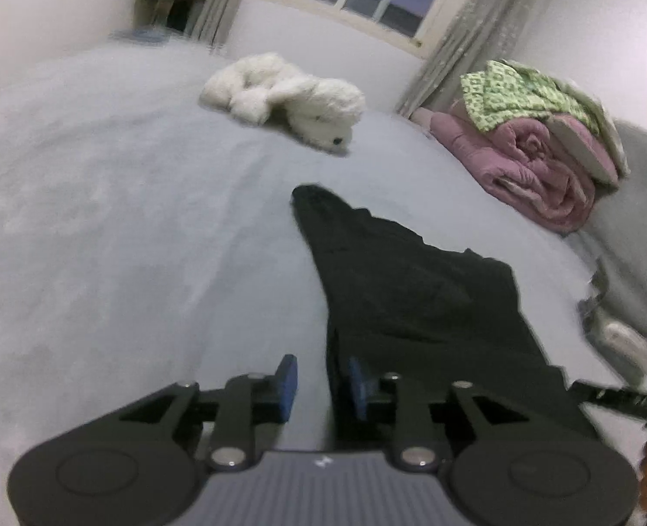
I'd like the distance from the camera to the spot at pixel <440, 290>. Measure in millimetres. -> 266mm or so.
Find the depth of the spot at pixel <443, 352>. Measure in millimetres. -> It's about 197mm away.
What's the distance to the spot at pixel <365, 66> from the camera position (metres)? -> It's 2.006m away.
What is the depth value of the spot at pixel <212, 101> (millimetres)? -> Depth: 457mm.
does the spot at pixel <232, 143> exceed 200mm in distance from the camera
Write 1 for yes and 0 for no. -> 1
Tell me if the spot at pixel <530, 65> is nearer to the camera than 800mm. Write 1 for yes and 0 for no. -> 0
